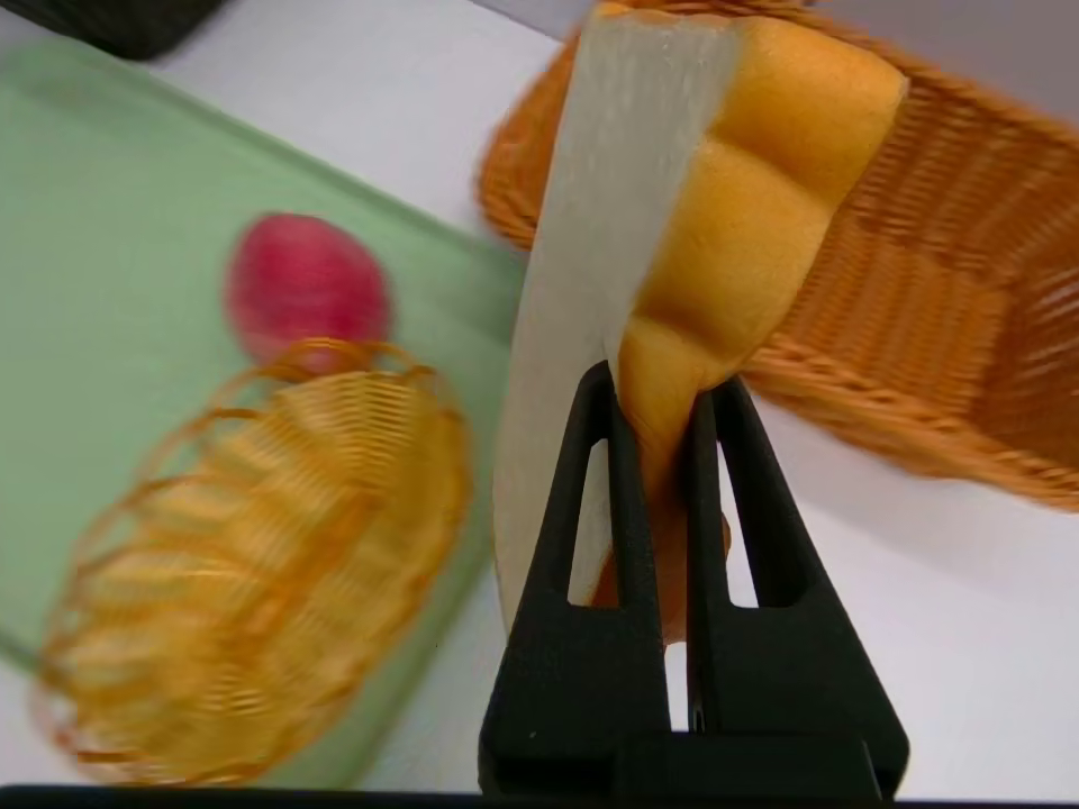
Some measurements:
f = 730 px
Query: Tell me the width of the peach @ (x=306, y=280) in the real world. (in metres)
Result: Around 0.064 m, I'd say.
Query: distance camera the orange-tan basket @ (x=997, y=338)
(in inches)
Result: Its depth is about 15.3 in.
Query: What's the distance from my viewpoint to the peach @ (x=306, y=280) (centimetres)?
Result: Looks like 29.8 cm.
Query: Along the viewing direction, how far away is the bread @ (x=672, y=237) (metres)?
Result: About 0.092 m.
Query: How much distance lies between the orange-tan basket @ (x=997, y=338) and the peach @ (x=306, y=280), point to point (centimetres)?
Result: roughly 34.8 cm
